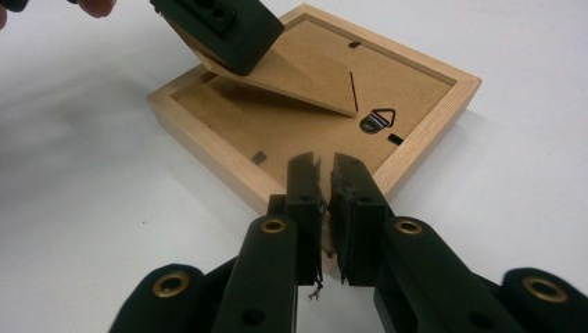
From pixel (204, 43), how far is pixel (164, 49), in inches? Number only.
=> 5.7
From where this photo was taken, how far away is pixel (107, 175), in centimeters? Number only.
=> 16.1
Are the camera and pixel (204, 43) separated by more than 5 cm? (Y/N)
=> Y
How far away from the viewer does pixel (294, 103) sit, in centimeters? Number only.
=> 14.9
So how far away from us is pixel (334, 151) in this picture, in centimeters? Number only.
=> 13.2
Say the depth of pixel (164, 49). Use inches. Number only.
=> 8.9
